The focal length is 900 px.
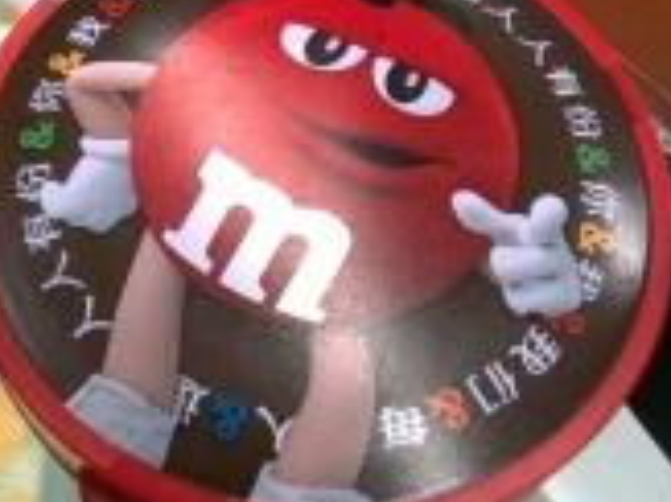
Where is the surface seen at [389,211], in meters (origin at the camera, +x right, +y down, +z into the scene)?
(0.004, -0.004, 0.080)

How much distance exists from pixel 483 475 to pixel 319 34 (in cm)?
4.3

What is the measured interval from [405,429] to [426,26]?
0.130ft

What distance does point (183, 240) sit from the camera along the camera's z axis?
77mm

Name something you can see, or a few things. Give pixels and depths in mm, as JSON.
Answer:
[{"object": "red-rimmed lid", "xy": [306, 224], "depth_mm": 79}]

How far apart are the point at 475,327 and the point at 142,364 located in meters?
0.028

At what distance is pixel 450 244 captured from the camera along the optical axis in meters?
0.080

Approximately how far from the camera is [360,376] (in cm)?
7.4

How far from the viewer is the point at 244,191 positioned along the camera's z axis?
7.9cm

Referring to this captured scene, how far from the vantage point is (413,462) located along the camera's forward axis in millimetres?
73

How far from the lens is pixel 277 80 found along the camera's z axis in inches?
3.31

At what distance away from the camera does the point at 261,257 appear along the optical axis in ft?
0.253

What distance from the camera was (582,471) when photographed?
246 millimetres

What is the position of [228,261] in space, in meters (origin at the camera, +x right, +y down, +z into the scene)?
(-0.009, 0.001, 0.077)

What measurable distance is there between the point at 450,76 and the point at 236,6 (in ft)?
0.073
